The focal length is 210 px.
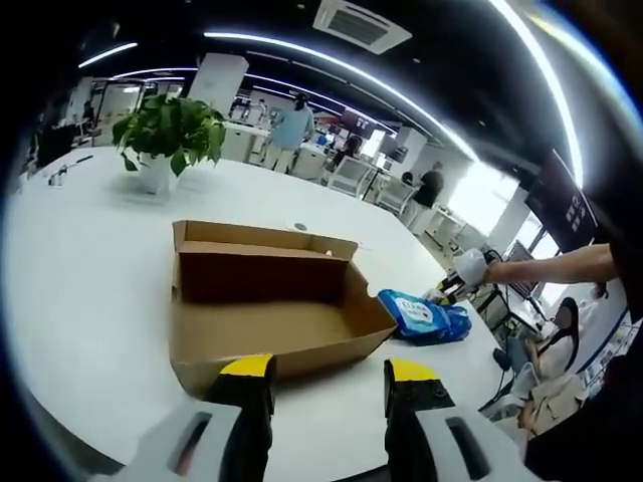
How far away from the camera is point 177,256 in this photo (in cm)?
21.5

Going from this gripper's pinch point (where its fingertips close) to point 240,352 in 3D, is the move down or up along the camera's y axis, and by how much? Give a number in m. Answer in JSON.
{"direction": "down", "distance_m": 0.071}

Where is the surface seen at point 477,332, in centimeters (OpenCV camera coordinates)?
(49.3, 23.9, 55.8)

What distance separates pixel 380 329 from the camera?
31.7cm

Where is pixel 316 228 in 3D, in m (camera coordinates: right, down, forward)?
(-0.043, -0.103, 0.653)

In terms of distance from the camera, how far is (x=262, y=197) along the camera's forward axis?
0.68 metres

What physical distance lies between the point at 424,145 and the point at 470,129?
6.972 ft

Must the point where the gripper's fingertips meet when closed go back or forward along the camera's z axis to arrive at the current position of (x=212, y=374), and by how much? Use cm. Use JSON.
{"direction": "forward", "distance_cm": 3.5}

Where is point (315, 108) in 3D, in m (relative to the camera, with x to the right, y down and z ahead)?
(-0.427, -4.374, 4.900)

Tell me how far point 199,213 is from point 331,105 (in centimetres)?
615.0

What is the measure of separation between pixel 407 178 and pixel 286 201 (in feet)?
8.88

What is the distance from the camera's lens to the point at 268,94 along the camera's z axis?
4.31 m

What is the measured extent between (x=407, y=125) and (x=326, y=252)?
6.19m

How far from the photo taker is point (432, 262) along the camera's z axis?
892 mm

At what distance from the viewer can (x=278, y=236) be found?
0.45 metres

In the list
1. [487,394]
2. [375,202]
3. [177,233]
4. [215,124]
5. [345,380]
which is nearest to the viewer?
[177,233]

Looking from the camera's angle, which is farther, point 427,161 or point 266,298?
point 427,161

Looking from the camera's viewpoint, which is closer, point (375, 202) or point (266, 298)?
point (266, 298)

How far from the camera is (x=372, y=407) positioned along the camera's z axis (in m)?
0.26

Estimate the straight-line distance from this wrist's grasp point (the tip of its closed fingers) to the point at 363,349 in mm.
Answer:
188

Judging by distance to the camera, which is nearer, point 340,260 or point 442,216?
point 340,260

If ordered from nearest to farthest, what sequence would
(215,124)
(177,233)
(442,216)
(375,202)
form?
(177,233) < (215,124) < (375,202) < (442,216)

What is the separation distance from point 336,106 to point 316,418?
6543 mm

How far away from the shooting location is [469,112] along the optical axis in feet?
8.21

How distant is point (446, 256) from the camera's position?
376.5 cm

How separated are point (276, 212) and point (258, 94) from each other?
602.3cm

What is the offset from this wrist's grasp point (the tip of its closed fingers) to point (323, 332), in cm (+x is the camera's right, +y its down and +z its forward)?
(-1.0, 6.7, 21.3)
